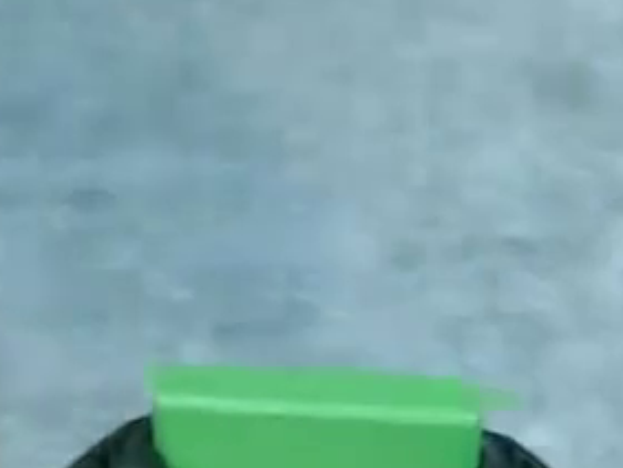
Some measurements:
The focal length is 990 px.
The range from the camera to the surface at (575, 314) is 16.0 centimeters.
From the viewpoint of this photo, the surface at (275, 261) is 16.1 centimeters away.
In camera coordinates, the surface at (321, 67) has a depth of 15.0 centimeters.
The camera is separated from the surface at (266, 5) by 14.8 centimeters.
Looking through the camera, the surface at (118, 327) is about 16.7 centimeters away.
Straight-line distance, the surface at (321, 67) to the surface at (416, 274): 3.6 centimeters.
